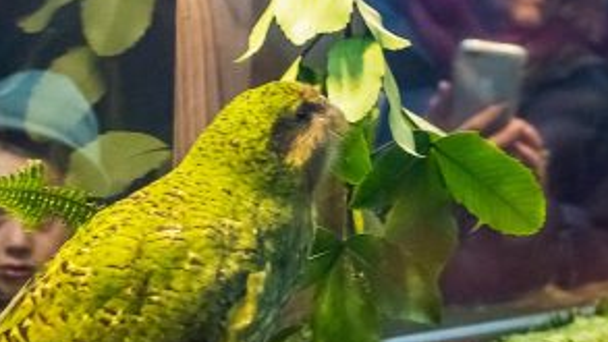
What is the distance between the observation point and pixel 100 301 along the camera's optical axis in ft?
5.94

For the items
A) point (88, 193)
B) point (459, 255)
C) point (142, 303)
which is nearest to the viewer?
point (142, 303)

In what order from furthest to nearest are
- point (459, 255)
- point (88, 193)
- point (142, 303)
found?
1. point (459, 255)
2. point (88, 193)
3. point (142, 303)

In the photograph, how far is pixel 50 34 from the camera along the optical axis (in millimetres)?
2237

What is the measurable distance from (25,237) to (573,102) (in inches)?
59.3

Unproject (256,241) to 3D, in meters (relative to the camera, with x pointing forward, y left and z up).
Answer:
(1.91, 0.06, -0.09)

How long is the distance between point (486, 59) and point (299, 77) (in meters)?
0.84

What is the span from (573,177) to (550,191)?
0.10 m

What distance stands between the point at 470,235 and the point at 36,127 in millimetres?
1072

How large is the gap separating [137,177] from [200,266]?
498 mm

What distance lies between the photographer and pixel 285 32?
2.14 meters

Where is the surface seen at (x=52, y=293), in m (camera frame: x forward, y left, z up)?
(1.84, 0.32, -0.16)

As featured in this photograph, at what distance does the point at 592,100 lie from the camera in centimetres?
335

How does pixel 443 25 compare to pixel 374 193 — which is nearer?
pixel 374 193

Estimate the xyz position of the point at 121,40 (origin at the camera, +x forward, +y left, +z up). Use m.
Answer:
(2.31, 0.29, 0.21)

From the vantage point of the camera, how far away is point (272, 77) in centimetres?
236

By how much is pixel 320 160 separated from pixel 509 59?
120cm

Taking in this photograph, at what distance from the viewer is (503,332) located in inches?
113

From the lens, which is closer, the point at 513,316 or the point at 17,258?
the point at 17,258

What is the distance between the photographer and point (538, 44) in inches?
125

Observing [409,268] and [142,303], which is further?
[409,268]

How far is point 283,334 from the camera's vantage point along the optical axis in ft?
7.53

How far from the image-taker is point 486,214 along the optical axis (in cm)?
226
